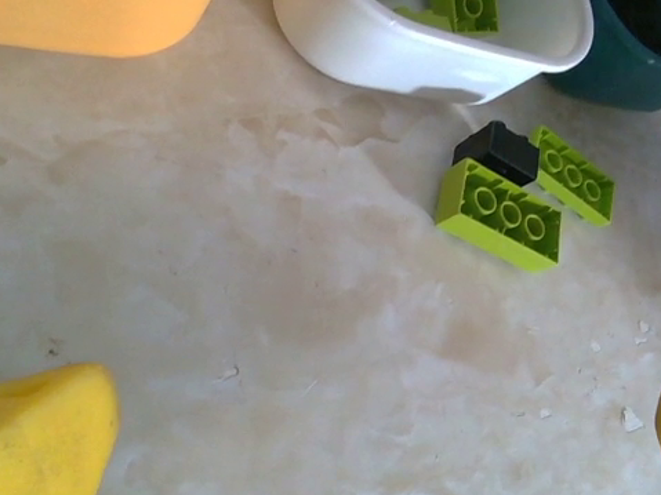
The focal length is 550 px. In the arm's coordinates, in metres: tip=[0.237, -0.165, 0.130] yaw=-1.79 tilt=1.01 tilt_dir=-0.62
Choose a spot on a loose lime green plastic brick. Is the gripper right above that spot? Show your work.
Loose lime green plastic brick: at (498, 215)
Where the gripper would land: (205, 421)
Gap right in the picture ≈ 0.119 m
Gap up in the picture ≈ 0.095 m
Picture right, in the arm's axes = (cos(yaw), sin(yaw)) = (cos(-1.79), sin(-1.79)) = (-0.217, -0.976)
Picture up, in the arm's axes = (-sin(yaw), cos(yaw)) = (0.976, -0.217)
Move = gap right * picture right + gap up * picture up = 0.119 * (-0.217, -0.976) + 0.095 * (0.976, -0.217) = (0.067, -0.137) m
New position = tip + move = (0.237, -0.165) + (0.067, -0.137) = (0.304, -0.302) m
Length of the move = sqrt(0.067^2 + (-0.137)^2) = 0.153 m
Lined up (within 0.02 m)? 0.153 >= 0.02, so no
